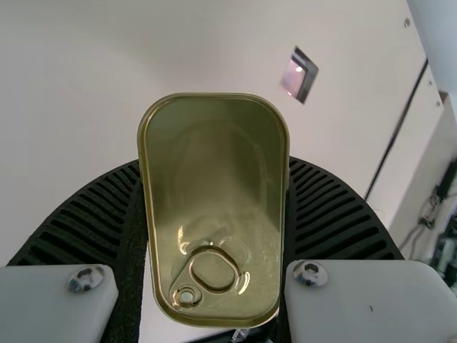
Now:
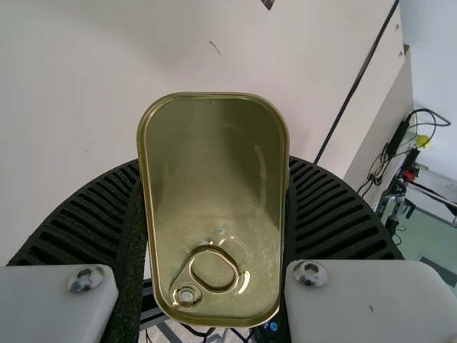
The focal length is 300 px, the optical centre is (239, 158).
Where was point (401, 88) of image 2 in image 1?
[444, 132]
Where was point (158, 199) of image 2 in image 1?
moved
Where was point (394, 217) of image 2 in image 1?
[454, 263]
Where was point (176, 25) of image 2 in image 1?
hidden
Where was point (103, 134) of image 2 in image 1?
hidden
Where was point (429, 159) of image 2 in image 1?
out of view
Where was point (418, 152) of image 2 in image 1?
out of view
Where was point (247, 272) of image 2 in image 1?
moved
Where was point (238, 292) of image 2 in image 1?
moved
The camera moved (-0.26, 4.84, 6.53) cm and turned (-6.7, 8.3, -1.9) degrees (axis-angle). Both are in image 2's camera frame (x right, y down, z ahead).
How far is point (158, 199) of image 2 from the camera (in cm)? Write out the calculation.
Match in image 1: it moved, so can't triangulate
Estimated depth ≈ 11.1 cm
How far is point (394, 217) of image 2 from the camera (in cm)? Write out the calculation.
Match in image 1: (454, 263)
Lens distortion: small
Corrected for the turn = (454, 263) rotated by (6.7, -8.3, 1.9) degrees = (386, 224)
Parallax in x = 386 - 394 = -8 px, too small to triangulate
Estimated depth ≈ 152.4 cm
